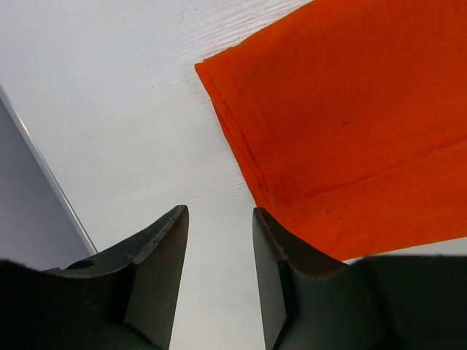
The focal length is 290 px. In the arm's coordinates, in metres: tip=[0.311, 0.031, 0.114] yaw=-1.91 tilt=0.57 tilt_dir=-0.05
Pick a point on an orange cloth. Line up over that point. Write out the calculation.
Orange cloth: at (339, 103)
Spot straight below the gripper: (245, 162)
Gap right in the image ~ 0.069 m
Gap up in the image ~ 0.049 m
Image right, in the arm's axes = (cos(yaw), sin(yaw)) = (cos(-1.91), sin(-1.91)) = (-0.333, -0.943)
Image up, in the arm's axes = (-sin(yaw), cos(yaw)) = (0.943, -0.333)
Move = gap right * image right + gap up * image up = 0.069 * (-0.333, -0.943) + 0.049 * (0.943, -0.333) = (0.023, -0.081) m
New position = tip + move = (0.311, 0.031) + (0.023, -0.081) = (0.334, -0.050) m
Distance to move = sqrt(0.023**2 + (-0.081)**2) = 0.084 m
Already lined up (within 0.02 m)? 0.084 >= 0.02, so no
